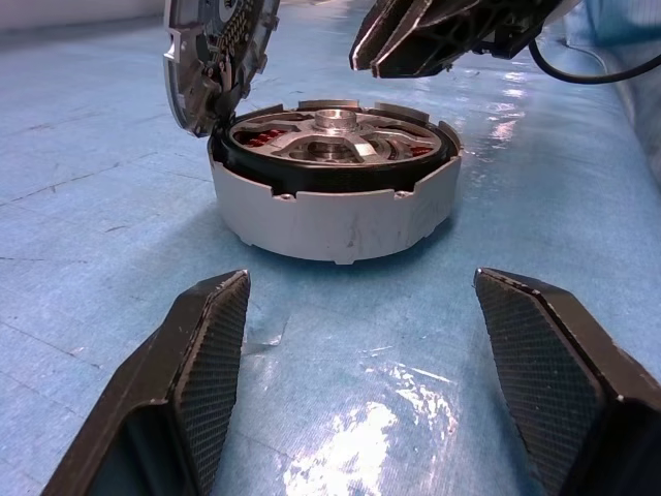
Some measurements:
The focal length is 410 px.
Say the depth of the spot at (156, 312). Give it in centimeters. 11.8 centimeters
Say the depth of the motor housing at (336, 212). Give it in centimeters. 12.2 centimeters
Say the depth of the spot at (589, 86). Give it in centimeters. 33.6 centimeters
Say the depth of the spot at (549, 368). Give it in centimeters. 7.2 centimeters
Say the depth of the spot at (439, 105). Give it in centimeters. 28.7 centimeters
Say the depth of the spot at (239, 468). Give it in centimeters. 8.2 centimeters
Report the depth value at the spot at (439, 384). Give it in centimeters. 10.1 centimeters
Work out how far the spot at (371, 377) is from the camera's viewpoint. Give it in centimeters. 10.3 centimeters
